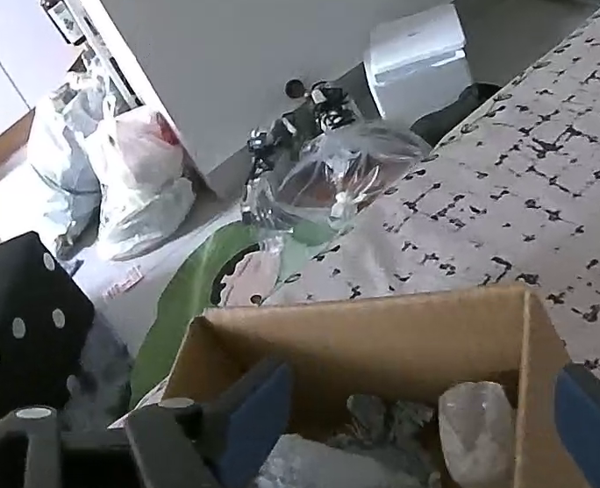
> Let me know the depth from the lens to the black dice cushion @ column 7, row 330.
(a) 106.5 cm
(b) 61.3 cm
a
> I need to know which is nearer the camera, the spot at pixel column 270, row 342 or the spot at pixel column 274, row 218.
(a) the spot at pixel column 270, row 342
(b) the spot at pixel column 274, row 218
a
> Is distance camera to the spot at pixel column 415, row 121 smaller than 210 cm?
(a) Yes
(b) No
a
